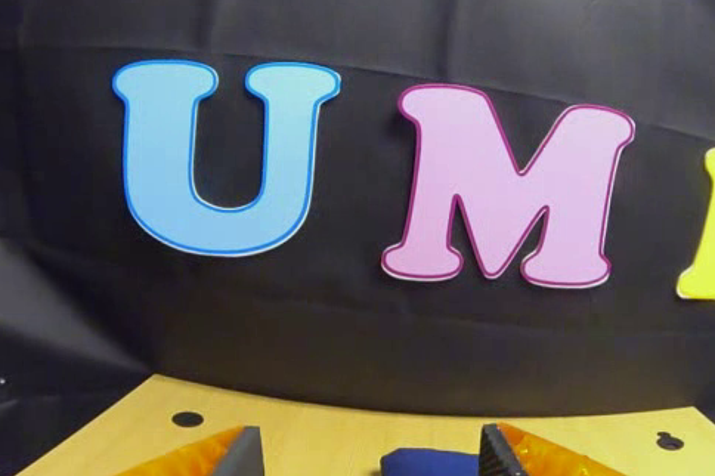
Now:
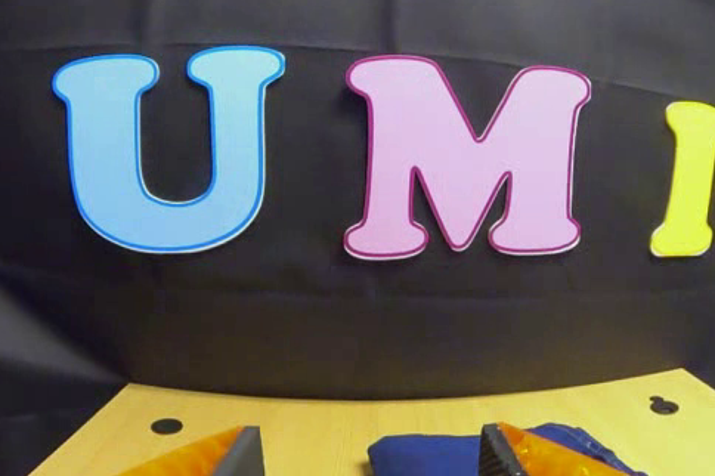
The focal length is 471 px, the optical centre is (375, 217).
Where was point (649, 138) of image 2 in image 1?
[686, 182]
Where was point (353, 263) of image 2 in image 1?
[389, 282]
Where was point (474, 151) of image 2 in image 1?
[516, 184]
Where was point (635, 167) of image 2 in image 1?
[670, 210]
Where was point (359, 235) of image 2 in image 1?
[397, 255]
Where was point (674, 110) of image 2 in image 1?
[714, 155]
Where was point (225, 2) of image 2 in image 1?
[286, 17]
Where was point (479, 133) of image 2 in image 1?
[522, 167]
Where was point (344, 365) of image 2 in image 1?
[367, 377]
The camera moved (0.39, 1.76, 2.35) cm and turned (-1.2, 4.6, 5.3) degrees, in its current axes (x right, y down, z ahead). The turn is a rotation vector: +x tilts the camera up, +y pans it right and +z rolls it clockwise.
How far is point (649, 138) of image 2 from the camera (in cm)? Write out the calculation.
Match in image 1: (686, 182)
Lens distortion: too large to triangulate
Estimated depth ≈ 63.8 cm
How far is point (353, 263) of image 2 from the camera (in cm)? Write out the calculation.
Match in image 1: (389, 282)
Lens distortion: too large to triangulate
Estimated depth ≈ 65.4 cm
